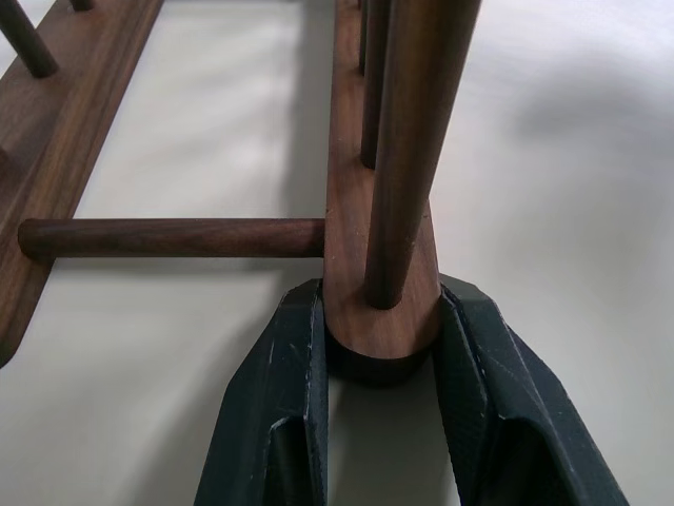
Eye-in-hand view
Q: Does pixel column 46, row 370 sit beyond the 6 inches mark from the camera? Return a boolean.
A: false
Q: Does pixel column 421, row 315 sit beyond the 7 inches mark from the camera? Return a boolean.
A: false
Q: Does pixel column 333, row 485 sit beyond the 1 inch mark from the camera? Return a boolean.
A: true
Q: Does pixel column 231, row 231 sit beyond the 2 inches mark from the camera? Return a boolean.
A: true
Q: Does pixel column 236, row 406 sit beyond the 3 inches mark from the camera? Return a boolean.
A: false
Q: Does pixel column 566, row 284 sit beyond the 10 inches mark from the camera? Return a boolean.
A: false
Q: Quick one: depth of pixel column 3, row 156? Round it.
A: 5 inches
